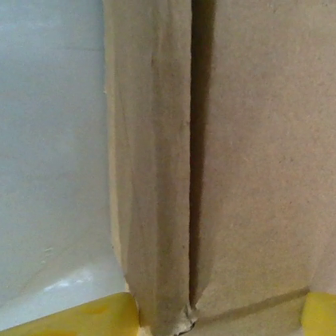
Work out how far the gripper fingertips are from the paper box located at (294, 144). Distance is 5.2 cm.
